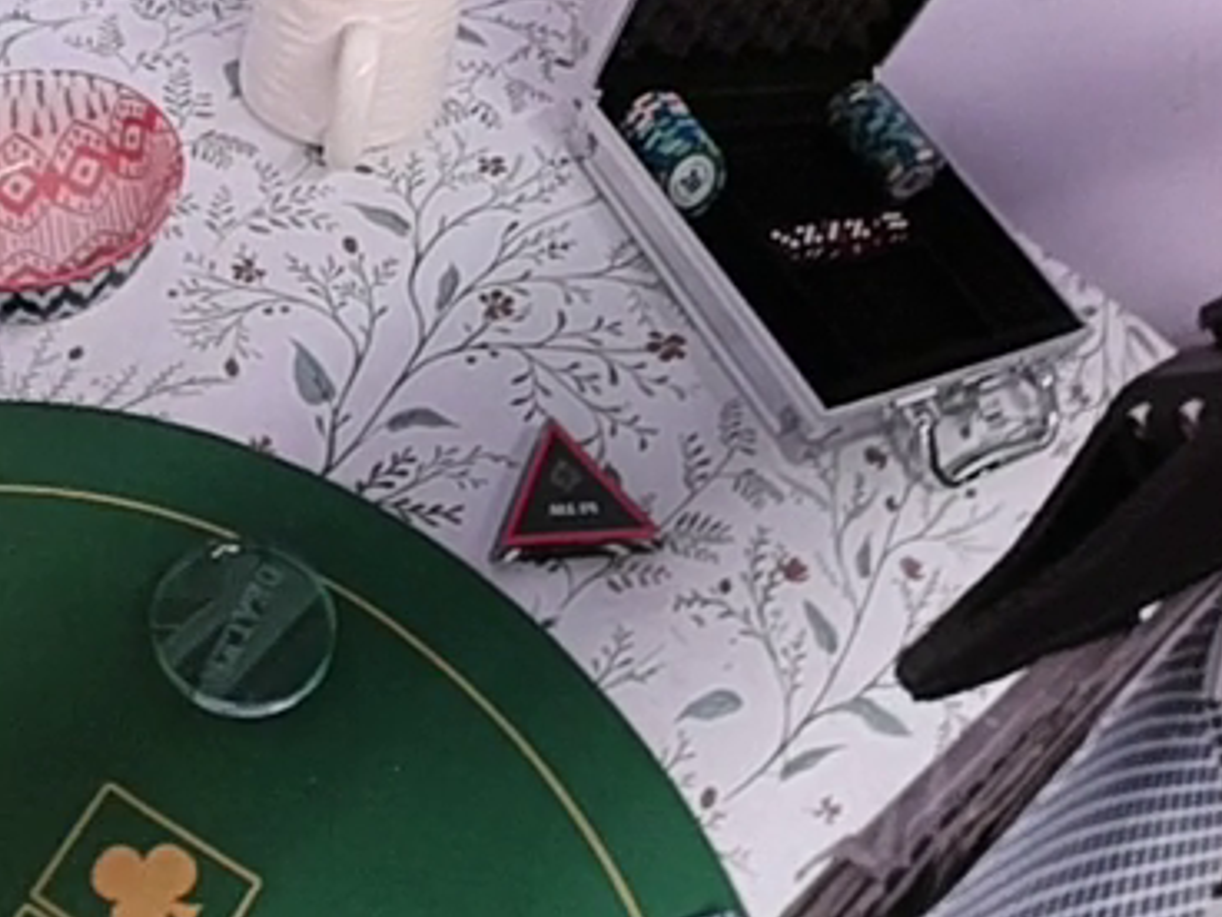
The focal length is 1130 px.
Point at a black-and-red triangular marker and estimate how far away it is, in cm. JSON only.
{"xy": [569, 506], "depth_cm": 40.5}
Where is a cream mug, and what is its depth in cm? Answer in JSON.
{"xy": [356, 8], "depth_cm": 41.7}
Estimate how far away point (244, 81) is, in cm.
46.1
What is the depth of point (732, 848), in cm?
36.4
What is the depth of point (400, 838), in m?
0.318
